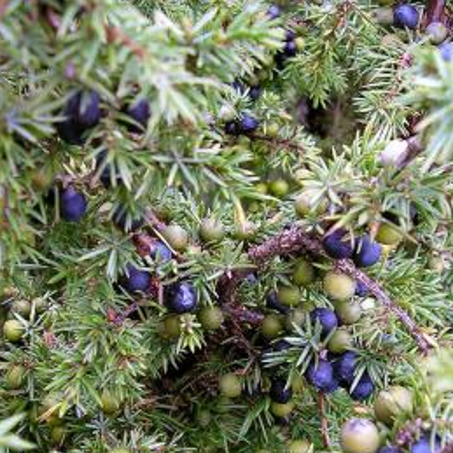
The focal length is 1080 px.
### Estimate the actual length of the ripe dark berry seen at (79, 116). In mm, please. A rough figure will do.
10

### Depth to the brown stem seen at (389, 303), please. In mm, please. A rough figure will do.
244

